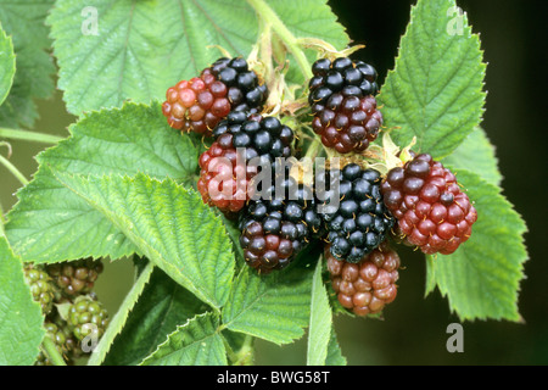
Please tell me the depth of the unripe red blackberry at column 213, row 96 as seen from the camera. Report lengths in millimetres. Format: JSON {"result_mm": 257}
Set the gripper width for the glossy black berry at column 357, row 213: how wide is it in millimetres? Format: JSON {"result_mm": 16}
Estimate how far from the lens the glossy black berry at column 357, row 213 is. Report lengths in millimetres. Format: JSON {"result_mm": 242}
What size is the unripe red blackberry at column 213, row 96 along its longest edge in millimetres? Format: JSON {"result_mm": 23}
